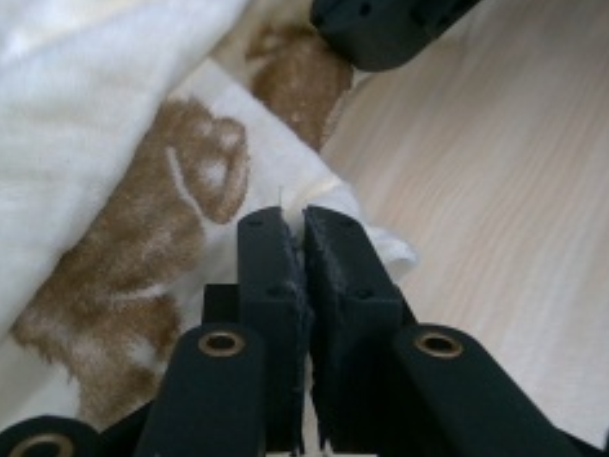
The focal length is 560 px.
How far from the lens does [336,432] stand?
7.9 cm

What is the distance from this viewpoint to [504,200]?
0.530 feet

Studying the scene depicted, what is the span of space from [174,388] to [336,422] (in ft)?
0.089

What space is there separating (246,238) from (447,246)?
0.078m

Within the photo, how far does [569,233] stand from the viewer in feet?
0.524

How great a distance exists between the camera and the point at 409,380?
0.219ft

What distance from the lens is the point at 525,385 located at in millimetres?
137

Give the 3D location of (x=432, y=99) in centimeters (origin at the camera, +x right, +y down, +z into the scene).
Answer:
(3.8, -3.9, 17.6)

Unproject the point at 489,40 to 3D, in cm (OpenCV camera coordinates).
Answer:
(6.1, -6.3, 19.2)

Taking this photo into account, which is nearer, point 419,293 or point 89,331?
point 89,331

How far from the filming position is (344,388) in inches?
3.04

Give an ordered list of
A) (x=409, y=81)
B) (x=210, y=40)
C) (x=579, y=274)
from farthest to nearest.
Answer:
(x=409, y=81)
(x=579, y=274)
(x=210, y=40)

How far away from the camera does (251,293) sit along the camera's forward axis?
0.249ft

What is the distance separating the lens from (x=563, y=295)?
150mm

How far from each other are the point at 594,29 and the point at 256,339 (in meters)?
0.188

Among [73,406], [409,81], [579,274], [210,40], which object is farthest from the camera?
[409,81]

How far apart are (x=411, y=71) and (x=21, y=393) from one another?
0.143 metres

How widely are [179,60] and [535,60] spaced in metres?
0.126

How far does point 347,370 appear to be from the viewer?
7.7 cm

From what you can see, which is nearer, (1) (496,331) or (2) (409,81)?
(1) (496,331)

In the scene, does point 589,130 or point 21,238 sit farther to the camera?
point 589,130

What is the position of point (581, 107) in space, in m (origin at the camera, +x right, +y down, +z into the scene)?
(0.086, -0.038, 0.183)
